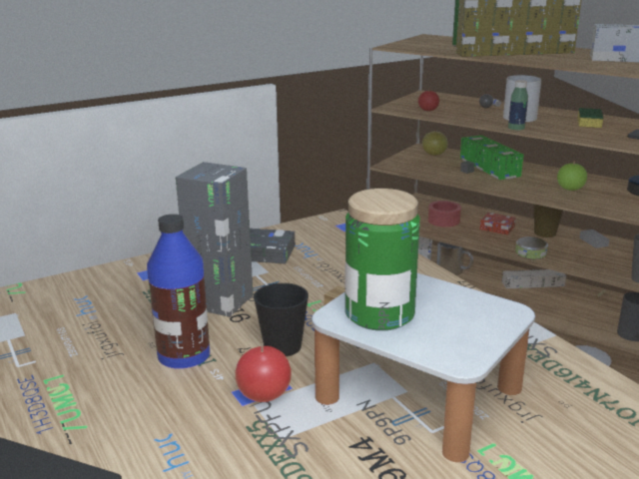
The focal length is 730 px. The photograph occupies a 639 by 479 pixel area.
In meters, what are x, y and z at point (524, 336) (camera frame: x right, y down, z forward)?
(0.235, 0.112, 0.839)

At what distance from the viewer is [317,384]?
852mm

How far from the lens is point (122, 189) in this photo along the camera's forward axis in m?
1.498

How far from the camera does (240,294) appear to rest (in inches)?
41.78

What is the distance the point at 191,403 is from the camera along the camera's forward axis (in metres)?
0.861

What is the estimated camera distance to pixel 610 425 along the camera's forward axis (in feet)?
2.682

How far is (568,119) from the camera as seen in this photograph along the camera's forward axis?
6.552 ft

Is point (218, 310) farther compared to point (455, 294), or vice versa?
point (218, 310)

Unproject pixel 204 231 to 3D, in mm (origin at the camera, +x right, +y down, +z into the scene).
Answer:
(-158, -12, 1002)

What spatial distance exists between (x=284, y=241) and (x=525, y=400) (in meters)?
0.499

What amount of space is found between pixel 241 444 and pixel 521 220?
64.91 inches

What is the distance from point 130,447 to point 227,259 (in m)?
0.304

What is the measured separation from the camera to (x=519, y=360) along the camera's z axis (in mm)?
851

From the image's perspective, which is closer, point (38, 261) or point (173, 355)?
point (173, 355)

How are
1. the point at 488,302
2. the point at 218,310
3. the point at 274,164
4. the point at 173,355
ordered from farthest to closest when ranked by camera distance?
the point at 274,164, the point at 218,310, the point at 173,355, the point at 488,302

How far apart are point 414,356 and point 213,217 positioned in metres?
0.368

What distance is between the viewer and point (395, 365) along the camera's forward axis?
0.929 meters
